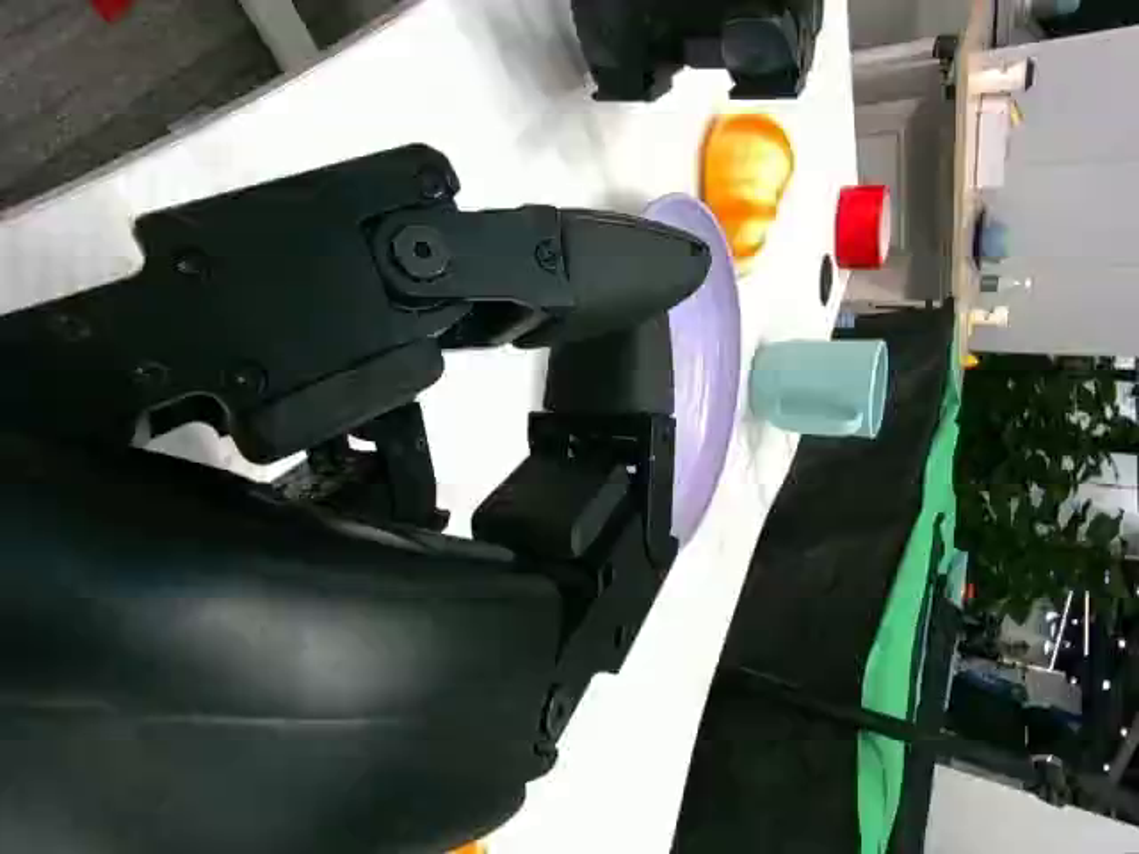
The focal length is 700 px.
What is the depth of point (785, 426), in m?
0.55
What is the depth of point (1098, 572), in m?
4.10
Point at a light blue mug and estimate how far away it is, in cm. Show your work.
Location: (812, 386)
Edge pixels: (750, 388), (887, 388)
Span in the image = 887 − 750 = 137 px
Physical span ≈ 10.6 cm
Distance from the camera = focal length × physical span ÷ span in the image = 700 × 10.6 ÷ 137 = 54.2 cm
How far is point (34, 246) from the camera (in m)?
0.15
